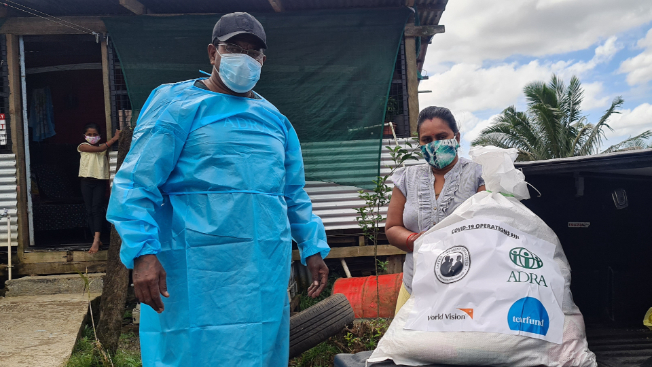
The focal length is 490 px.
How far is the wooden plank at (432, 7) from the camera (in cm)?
640.2
